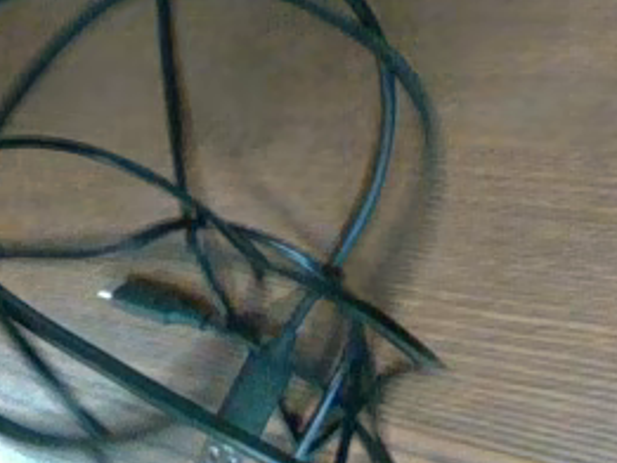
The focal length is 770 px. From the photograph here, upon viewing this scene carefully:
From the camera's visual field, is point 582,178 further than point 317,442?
No

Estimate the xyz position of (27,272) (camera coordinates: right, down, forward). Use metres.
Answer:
(-0.105, 0.015, 0.279)

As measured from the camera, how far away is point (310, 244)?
23.6cm

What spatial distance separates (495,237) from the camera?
8.45 inches

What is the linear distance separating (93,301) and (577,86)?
17.0 centimetres

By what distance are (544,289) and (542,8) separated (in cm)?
7.5

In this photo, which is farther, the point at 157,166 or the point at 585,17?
the point at 157,166

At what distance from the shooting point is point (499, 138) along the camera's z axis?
0.704ft

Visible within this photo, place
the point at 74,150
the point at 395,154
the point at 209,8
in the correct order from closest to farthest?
the point at 395,154 < the point at 209,8 < the point at 74,150

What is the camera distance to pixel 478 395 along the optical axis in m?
0.216

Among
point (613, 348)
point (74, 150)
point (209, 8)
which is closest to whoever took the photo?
point (613, 348)

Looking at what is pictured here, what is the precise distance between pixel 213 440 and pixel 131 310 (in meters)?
0.053

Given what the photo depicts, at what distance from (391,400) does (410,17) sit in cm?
11.1

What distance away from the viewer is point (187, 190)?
0.829ft

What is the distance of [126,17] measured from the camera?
263 mm

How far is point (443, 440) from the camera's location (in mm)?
219

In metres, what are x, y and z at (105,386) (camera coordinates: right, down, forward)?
(-0.072, 0.055, 0.265)

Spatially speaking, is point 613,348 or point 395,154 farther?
point 395,154

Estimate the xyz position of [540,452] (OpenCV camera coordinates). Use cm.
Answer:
(6.3, 6.0, 20.9)

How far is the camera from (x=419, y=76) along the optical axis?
0.223m

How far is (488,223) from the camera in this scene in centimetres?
21.5

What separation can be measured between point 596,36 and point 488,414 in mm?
105

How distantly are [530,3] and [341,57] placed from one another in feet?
0.179
